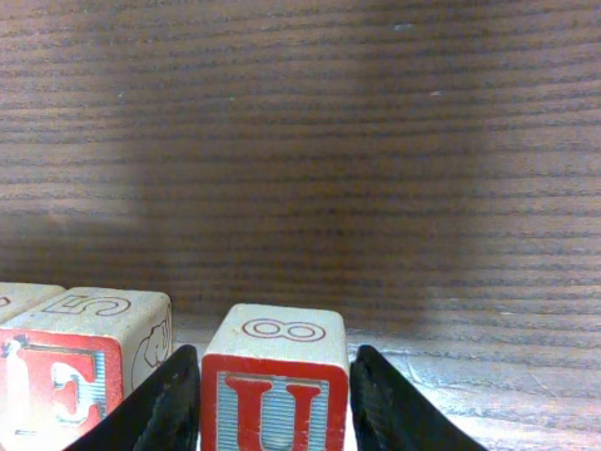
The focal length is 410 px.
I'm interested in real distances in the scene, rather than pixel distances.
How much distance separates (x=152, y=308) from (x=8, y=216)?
5.2 cm

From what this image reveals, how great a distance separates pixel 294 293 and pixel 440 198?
0.044 metres

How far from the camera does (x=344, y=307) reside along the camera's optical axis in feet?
0.356

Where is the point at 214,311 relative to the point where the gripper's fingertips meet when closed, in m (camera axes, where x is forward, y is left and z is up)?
(0.015, 0.016, 0.010)

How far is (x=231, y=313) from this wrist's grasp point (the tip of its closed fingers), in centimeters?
1.6

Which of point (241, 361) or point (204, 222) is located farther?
point (204, 222)

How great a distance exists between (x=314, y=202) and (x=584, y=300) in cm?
7.1

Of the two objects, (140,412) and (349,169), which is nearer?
(140,412)

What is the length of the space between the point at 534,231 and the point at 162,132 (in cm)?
9.7

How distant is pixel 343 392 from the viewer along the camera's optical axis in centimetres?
8.0

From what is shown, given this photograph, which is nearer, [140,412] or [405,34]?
[140,412]

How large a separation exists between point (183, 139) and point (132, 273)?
0.040m

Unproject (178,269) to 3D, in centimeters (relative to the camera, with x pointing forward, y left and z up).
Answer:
(10.9, 3.3, -1.2)

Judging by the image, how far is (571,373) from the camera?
109 millimetres

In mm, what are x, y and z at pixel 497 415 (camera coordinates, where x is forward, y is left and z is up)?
(111, -52, -51)

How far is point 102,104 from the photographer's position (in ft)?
0.339

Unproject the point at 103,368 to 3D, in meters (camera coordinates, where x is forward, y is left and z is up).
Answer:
(0.082, 0.041, -0.030)

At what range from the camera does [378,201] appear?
4.10 inches

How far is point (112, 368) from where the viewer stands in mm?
82

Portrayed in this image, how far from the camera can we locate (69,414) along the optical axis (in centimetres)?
8.3

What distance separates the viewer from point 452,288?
0.350 feet

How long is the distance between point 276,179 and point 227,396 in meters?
0.053

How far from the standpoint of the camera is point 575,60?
3.85 inches

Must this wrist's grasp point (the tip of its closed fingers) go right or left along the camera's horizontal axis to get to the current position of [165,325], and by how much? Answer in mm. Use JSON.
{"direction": "left", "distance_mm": 28}
